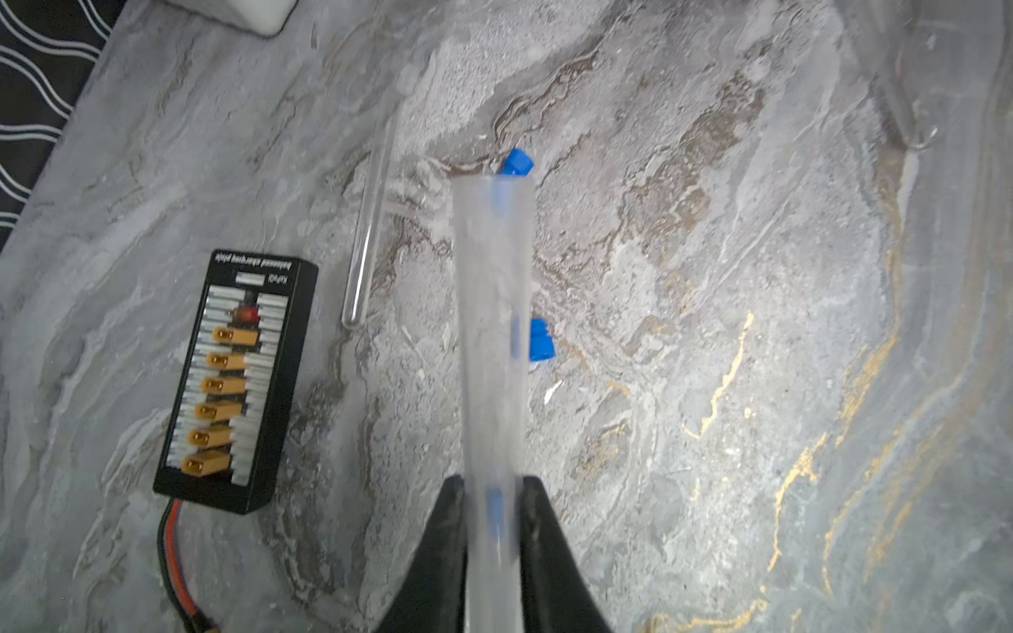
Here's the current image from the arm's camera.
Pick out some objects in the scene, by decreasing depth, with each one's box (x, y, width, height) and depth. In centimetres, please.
- black parallel charging board: [154, 250, 164, 264]; 21.4 cm
- blue plastic cap: [500, 148, 34, 28]; 21.0 cm
- blue plastic cap: [529, 319, 27, 43]; 19.1 cm

